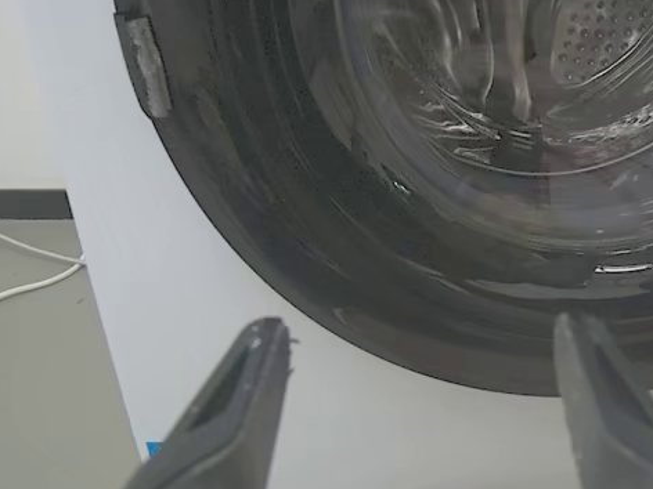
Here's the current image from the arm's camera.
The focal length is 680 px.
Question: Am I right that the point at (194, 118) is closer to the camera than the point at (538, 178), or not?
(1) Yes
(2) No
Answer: 1

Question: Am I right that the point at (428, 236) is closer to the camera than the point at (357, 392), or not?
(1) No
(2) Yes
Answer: 2

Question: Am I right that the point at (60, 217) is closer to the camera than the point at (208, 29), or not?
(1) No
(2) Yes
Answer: 1

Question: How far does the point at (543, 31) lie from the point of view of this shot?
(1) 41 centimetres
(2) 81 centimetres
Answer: 1

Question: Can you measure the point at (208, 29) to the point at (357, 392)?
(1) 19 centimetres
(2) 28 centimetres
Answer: 2

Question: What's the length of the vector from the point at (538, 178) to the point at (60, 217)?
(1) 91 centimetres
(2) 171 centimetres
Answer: 1

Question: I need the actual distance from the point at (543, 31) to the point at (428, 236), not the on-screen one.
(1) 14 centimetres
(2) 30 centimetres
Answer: 1

